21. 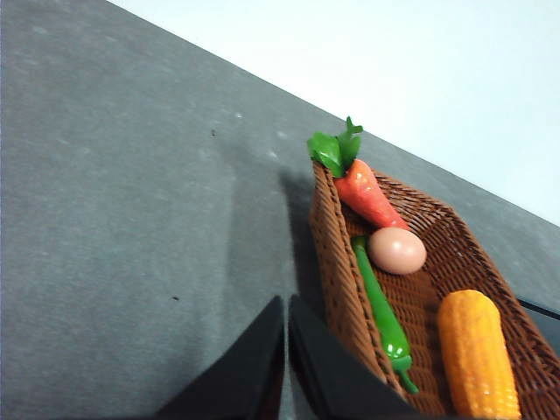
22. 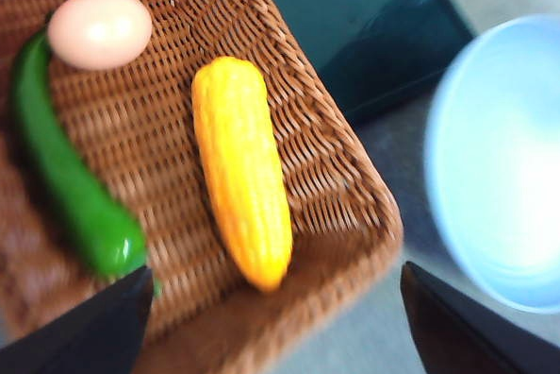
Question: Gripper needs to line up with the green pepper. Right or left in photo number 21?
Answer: right

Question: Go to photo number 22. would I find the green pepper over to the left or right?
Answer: left

